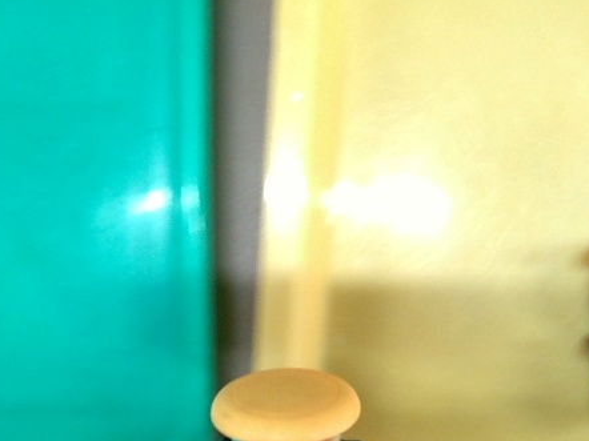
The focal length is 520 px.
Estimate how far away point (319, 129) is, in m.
0.195
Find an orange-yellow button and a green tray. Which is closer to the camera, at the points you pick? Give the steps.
Orange-yellow button: pixel (281, 412), depth: about 13.1 cm
Green tray: pixel (56, 303), depth: about 21.8 cm
Depths: 13.1 < 21.8
Closer to the camera: orange-yellow button
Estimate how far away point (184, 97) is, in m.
0.191
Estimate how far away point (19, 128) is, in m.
0.213
